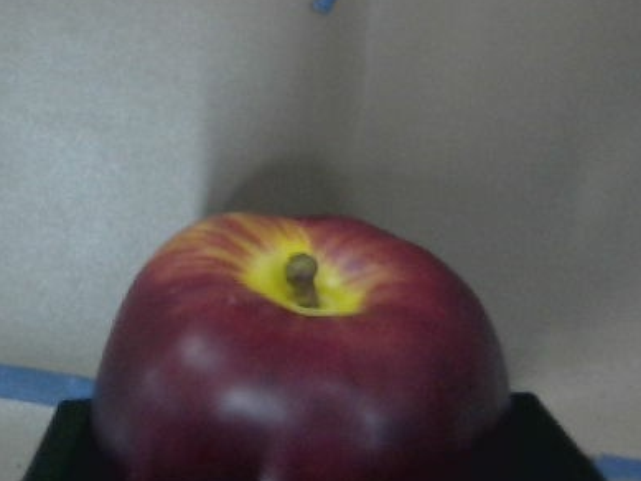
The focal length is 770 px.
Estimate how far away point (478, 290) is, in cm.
17.0
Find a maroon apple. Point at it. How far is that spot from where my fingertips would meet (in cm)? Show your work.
Where the fingertips would meet: pixel (293, 424), depth: about 16.0 cm
Maroon apple: pixel (302, 386), depth: about 11.2 cm
Ahead = object depth - fingertip depth = 11.2 - 16.0 = -4.8 cm
Right of the fingertips: about -0.2 cm
Down from the fingertips: about -2.3 cm
Distance = sqrt(ahead^2 + right^2 + down^2) = sqrt((-4.8)^2 + (-0.2)^2 + (-2.3)^2) = 5.3 cm
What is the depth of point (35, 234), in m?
0.179
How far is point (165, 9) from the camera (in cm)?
16.1
